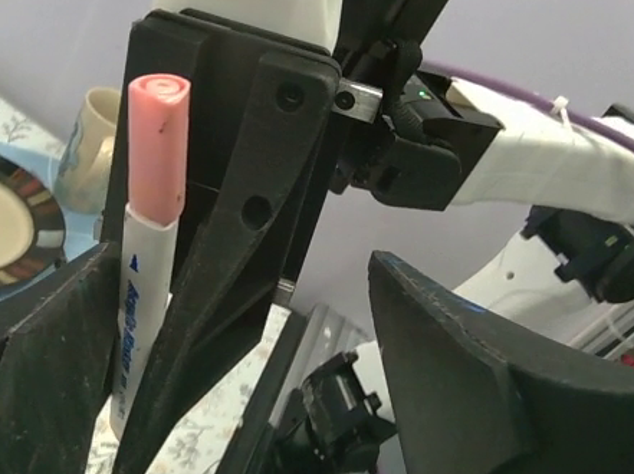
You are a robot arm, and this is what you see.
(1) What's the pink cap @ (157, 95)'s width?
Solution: 0.011 metres
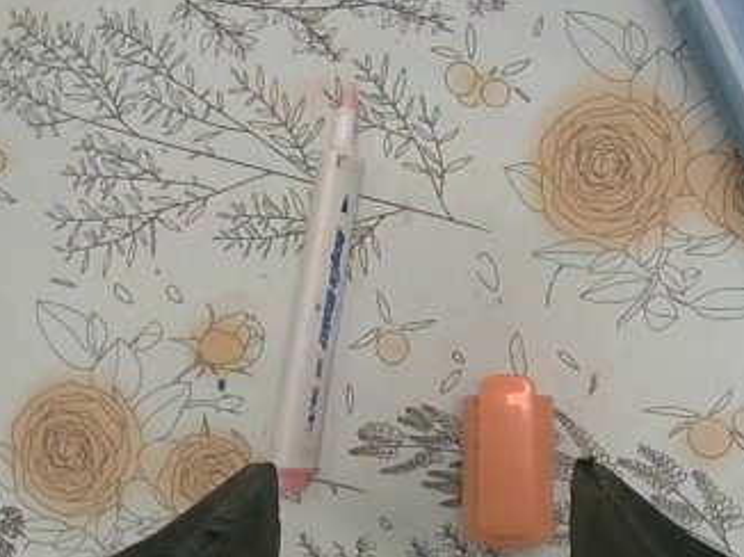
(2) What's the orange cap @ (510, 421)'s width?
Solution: 0.023 metres
